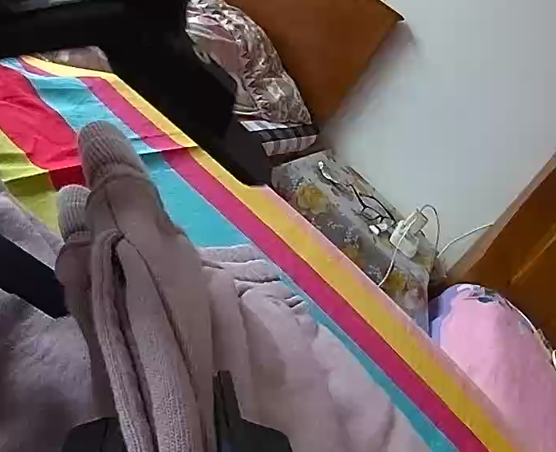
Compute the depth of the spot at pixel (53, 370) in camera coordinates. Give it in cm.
Relative to the camera, the spot at pixel (53, 370) sits at a depth of 18 cm.

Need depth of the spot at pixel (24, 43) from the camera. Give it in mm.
Seen from the camera, the spot at pixel (24, 43) lies at a depth of 105 mm.

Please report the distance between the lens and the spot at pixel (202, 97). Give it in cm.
From the lens, the spot at pixel (202, 97) is about 13 cm away.

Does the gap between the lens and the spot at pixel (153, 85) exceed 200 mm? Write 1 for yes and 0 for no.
0

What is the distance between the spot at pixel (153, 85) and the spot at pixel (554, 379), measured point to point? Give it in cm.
The spot at pixel (153, 85) and the spot at pixel (554, 379) sit about 129 cm from each other.

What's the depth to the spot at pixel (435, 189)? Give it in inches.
The spot at pixel (435, 189) has a depth from the camera of 59 in.

